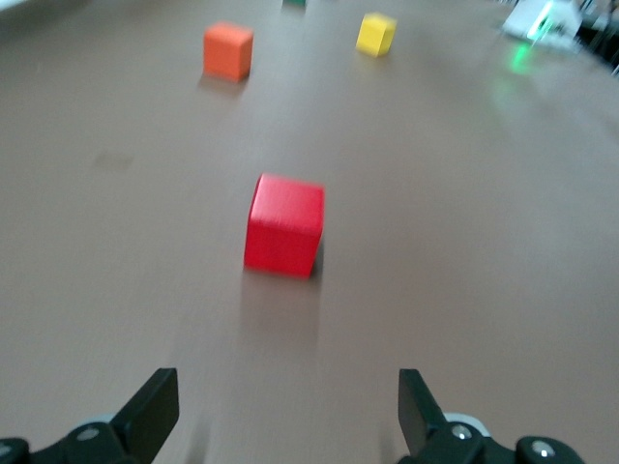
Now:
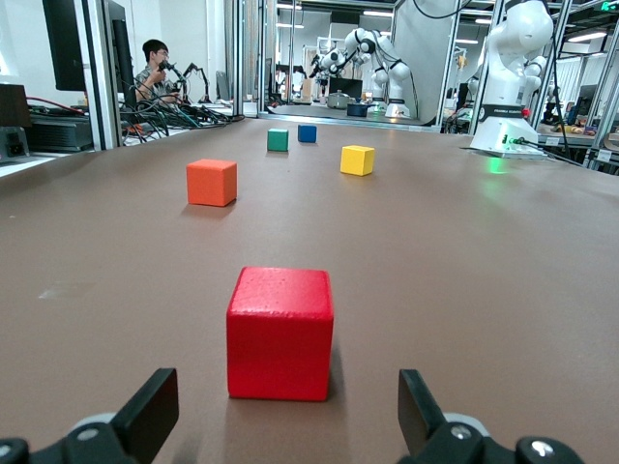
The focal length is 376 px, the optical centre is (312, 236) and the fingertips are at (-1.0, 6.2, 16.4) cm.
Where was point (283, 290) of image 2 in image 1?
[289, 203]
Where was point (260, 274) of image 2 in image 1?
[273, 185]
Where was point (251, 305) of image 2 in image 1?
[265, 215]
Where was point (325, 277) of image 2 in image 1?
[321, 194]
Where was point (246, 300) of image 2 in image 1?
[261, 209]
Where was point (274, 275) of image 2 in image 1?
[283, 187]
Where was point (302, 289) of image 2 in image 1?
[303, 204]
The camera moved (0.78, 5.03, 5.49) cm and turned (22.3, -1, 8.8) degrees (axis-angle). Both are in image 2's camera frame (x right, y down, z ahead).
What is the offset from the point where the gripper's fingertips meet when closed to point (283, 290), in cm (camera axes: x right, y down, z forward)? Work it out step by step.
Match in image 1: (289, 203)
Lens distortion: small
With the camera's turn undone = (289, 203) rotated by (-22.3, 1, -8.8) degrees = (301, 356)
Parallax in y = 356 - 290 = 66 px
Pixels from centre = 356 - 236 = 120 px
Depth = (focal length * move down - pixels from centre * move ahead) / parallax = (376 * 5.03 - 120 * 5.49) / 66 = (1891.28 - 658.8) / 66 = 1232.48 / 66 = 18.7 cm
Right of the camera = (x - centre x) * depth / focal length = (283 - 312) * 18.7 / 376 = -1.4 cm
Down from the camera = (y - centre y) * depth / focal length = (290 - 236) * 18.7 / 376 = 2.7 cm
Offset = (right, down, depth) - fingertips = (-1.4, 2.7, 18.7) - (-1.0, 6.2, 16.4) = (-0.4, -3.5, 2.3) cm
Is that point where the fingertips would close? no
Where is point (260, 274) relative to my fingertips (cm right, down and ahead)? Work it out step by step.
Match in image 1: (273, 185)
Lens distortion: small
With the camera's turn undone = (273, 185) rotated by (-22.3, 1, -8.8) degrees = (283, 340)
Parallax in y = 340 - 274 = 66 px
Pixels from centre = 340 - 236 = 104 px
Depth = (focal length * move down - pixels from centre * move ahead) / parallax = (376 * 5.03 - 104 * 5.49) / 66 = (1891.28 - 570.96) / 66 = 1320.32 / 66 = 20.0 cm
Right of the camera = (x - centre x) * depth / focal length = (260 - 312) * 20.0 / 376 = -2.8 cm
Down from the camera = (y - centre y) * depth / focal length = (274 - 236) * 20.0 / 376 = 2.0 cm
Offset = (right, down, depth) - fingertips = (-2.8, 2.0, 20.0) - (-1.0, 6.2, 16.4) = (-1.8, -4.2, 3.6) cm
Is that point where the fingertips would close? no
